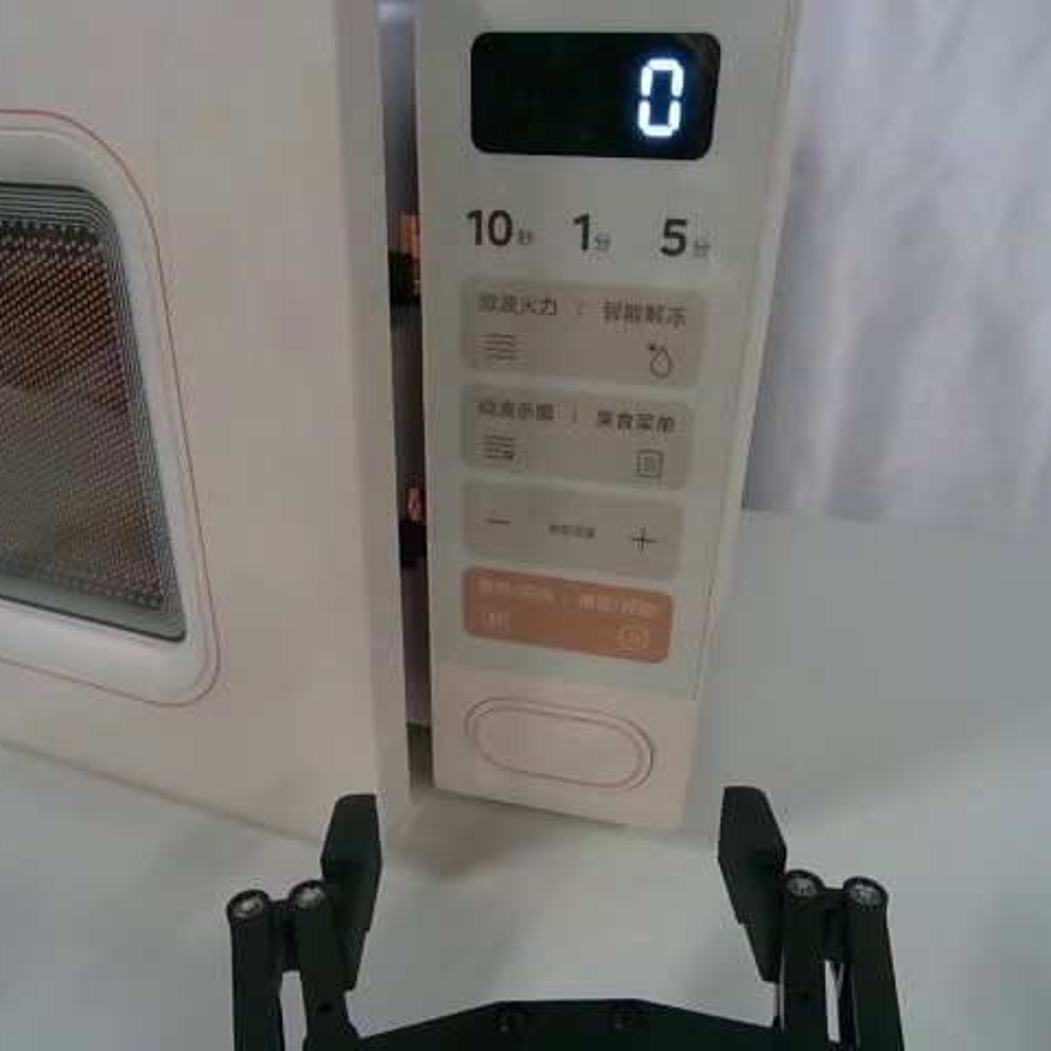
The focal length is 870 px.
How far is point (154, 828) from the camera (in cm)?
28.3
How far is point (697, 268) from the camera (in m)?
0.193
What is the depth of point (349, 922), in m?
0.150
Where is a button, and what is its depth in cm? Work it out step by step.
Pixel: (594, 749)
Endpoints: (468, 727), (651, 760)
Size in the image = sqrt((651 - 468)^2 + (760 - 727)^2) = 186 px
True size ≈ 5.6 cm
Distance from the camera = focal length * true size / size in the image = 870 * 5.6 / 186 = 26.2 cm
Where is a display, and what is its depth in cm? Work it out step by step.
Pixel: (550, 93)
Endpoints: (471, 96), (714, 96)
Size in the image = 714 - 471 = 243 px
True size ≈ 5.2 cm
Distance from the camera = focal length * true size / size in the image = 870 * 5.2 / 243 = 18.6 cm
